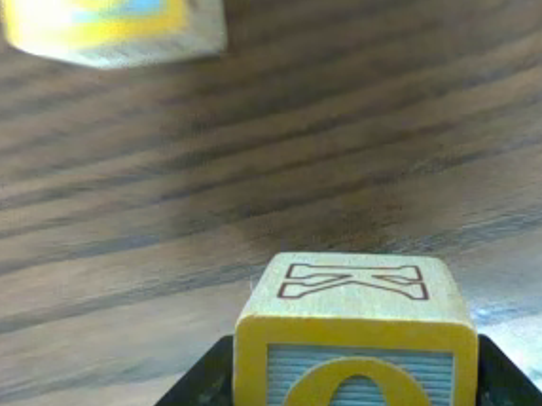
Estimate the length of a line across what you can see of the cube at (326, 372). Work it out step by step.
Physical span: about 3.0 cm
Opposite edges: (234, 372), (476, 372)
Apparent span = 476 - 234 = 242 px
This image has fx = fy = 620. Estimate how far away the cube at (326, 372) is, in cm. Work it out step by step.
Depth = focal length * physical span / apparent span = 620 * 3.0 / 242 = 7.7 cm
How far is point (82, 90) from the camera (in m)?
0.132
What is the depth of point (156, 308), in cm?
13.4
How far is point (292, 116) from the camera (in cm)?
13.1
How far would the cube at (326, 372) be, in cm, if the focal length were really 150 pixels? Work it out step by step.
Depth = focal length * physical span / apparent span = 150 * 3.0 / 242 = 1.9 cm
